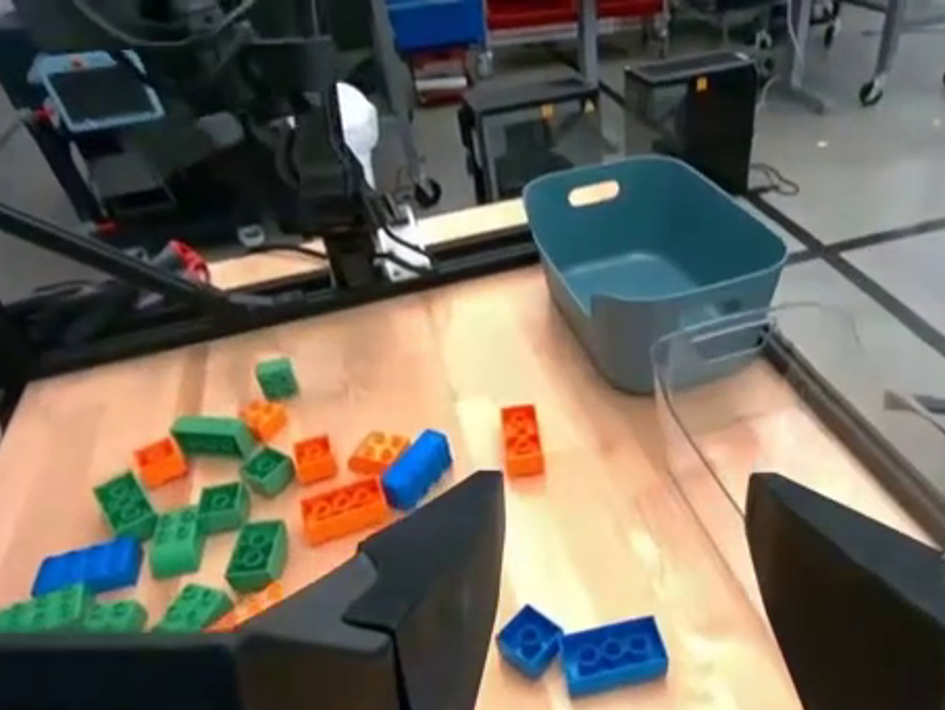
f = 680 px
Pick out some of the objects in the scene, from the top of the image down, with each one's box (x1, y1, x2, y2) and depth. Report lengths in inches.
- teal plastic bin: [522, 156, 787, 394], 32.2 in
- green toy brick: [256, 358, 298, 400], 25.7 in
- orange toy brick: [241, 400, 287, 443], 23.8 in
- orange toy brick: [502, 404, 545, 477], 21.9 in
- green toy brick: [171, 416, 256, 458], 23.1 in
- blue toy brick: [381, 429, 452, 510], 21.2 in
- orange toy brick: [348, 431, 410, 475], 22.4 in
- orange toy brick: [293, 435, 337, 485], 22.1 in
- orange toy brick: [135, 437, 187, 489], 22.7 in
- green toy brick: [239, 448, 293, 498], 21.9 in
- green toy brick: [94, 473, 158, 539], 21.2 in
- orange toy brick: [302, 477, 387, 546], 20.7 in
- green toy brick: [198, 481, 250, 535], 20.9 in
- green toy brick: [150, 508, 204, 579], 19.9 in
- green toy brick: [225, 521, 287, 593], 19.4 in
- blue toy brick: [31, 535, 144, 598], 19.5 in
- green toy brick: [154, 583, 233, 633], 18.1 in
- blue toy brick: [495, 606, 562, 679], 16.9 in
- blue toy brick: [560, 616, 668, 698], 16.8 in

